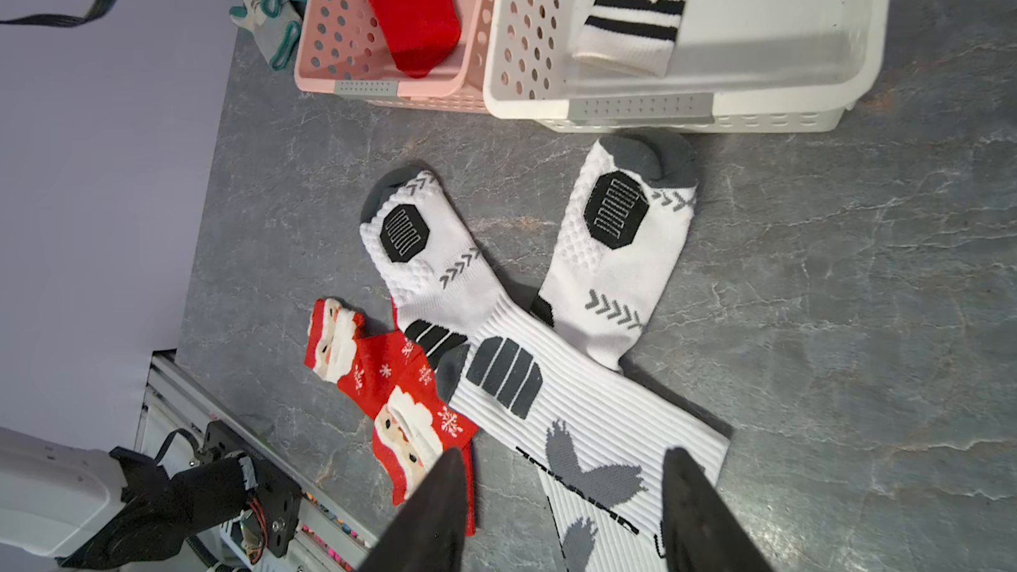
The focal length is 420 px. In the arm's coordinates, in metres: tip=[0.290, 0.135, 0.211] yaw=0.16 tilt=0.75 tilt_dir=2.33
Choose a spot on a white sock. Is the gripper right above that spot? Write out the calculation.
White sock: at (584, 422)
Where the gripper would land: (708, 360)
Error right in the picture ≈ -0.084 m
Error up in the picture ≈ -0.044 m
Picture right, in the arm's axes = (cos(yaw), sin(yaw)) = (cos(0.16), sin(0.16)) = (0.987, 0.159)
Picture up, in the arm's axes = (-sin(yaw), cos(yaw)) = (-0.159, 0.987)
Move = error right * picture right + error up * picture up = -0.084 * (0.987, 0.159) + (-0.044) * (-0.159, 0.987) = (-0.076, -0.057) m
New position = tip + move = (0.290, 0.135) + (-0.076, -0.057) = (0.214, 0.078) m
Distance to move = sqrt((-0.076)^2 + (-0.057)^2) = 0.095 m
Lined up (within 0.02 m)? 0.095 >= 0.02, so no
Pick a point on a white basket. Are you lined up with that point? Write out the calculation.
White basket: at (785, 20)
Where the gripper would land: (708, 360)
Error right in the picture ≈ 0.055 m
Error up in the picture ≈ 0.197 m
Picture right, in the arm's axes = (cos(yaw), sin(yaw)) = (cos(0.16), sin(0.16)) = (0.987, 0.159)
Picture up, in the arm's axes = (-sin(yaw), cos(yaw)) = (-0.159, 0.987)
Move = error right * picture right + error up * picture up = 0.055 * (0.987, 0.159) + 0.197 * (-0.159, 0.987) = (0.023, 0.203) m
New position = tip + move = (0.290, 0.135) + (0.023, 0.203) = (0.313, 0.338) m
Distance to move = sqrt(0.023^2 + 0.203^2) = 0.204 m
Lined up (within 0.02 m)? 0.204 >= 0.02, so no
